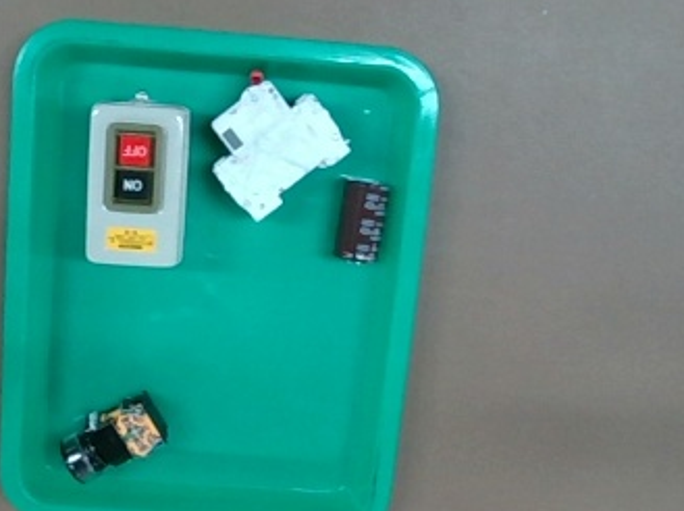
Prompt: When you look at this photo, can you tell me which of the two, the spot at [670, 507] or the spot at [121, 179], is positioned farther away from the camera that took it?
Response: The spot at [670, 507].

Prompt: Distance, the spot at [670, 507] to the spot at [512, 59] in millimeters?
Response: 345 millimeters.

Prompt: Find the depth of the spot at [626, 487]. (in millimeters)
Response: 613 millimeters.

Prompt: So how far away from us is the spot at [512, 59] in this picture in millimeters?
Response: 543 millimeters.

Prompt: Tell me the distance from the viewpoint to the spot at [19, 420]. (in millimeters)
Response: 507 millimeters.

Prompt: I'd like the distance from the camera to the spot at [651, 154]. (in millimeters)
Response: 569 millimeters.

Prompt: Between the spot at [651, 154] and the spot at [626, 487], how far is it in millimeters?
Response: 239 millimeters.

